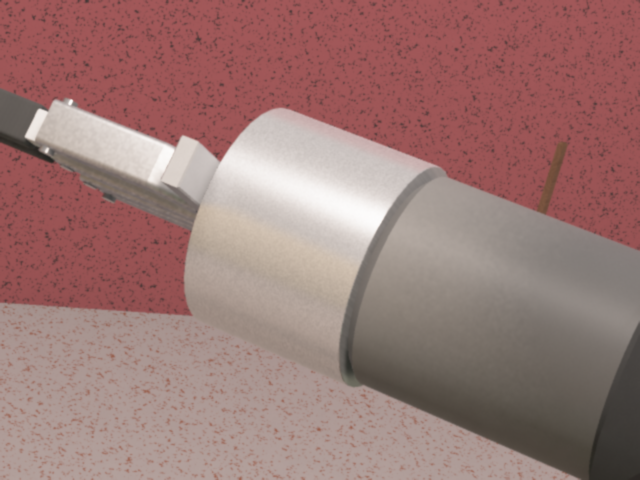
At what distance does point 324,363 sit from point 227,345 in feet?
8.736

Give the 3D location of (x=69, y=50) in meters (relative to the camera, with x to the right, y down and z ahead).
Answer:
(-0.397, -0.301, 2.930)

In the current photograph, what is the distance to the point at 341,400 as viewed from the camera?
307.9 cm

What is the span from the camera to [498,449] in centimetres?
305.5

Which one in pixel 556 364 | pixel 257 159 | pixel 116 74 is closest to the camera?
pixel 556 364

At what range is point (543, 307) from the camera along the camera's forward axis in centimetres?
47.2

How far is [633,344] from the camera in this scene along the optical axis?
18.28 inches

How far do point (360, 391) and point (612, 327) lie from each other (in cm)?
266.6

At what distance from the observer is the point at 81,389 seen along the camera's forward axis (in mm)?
2914

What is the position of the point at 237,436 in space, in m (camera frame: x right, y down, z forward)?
(-0.129, 0.308, 2.897)

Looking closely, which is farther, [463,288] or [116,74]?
[116,74]

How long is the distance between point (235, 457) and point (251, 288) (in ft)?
7.754

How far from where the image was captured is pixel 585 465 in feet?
1.565

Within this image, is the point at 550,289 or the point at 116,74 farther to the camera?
the point at 116,74

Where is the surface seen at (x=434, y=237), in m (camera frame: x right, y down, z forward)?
(0.030, -0.001, 0.486)

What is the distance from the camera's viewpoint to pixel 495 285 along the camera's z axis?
1.565 ft

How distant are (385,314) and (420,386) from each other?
22mm

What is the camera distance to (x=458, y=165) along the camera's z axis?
323.6 cm

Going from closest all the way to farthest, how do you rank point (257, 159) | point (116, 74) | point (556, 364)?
point (556, 364) → point (257, 159) → point (116, 74)

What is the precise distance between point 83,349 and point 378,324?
2.579 meters

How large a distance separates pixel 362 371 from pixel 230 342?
105.45 inches

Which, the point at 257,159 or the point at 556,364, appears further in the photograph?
the point at 257,159

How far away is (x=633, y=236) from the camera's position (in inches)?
134.47
